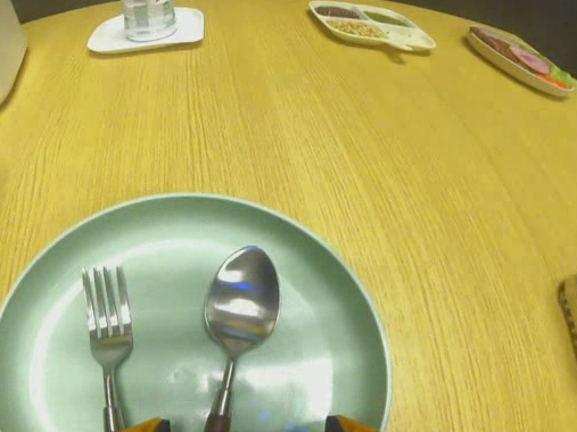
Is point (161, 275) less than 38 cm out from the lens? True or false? true
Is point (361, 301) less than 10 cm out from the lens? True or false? false
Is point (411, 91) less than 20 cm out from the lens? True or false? false
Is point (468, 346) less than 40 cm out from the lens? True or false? true
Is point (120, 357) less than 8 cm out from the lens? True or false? false
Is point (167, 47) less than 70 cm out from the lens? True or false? true
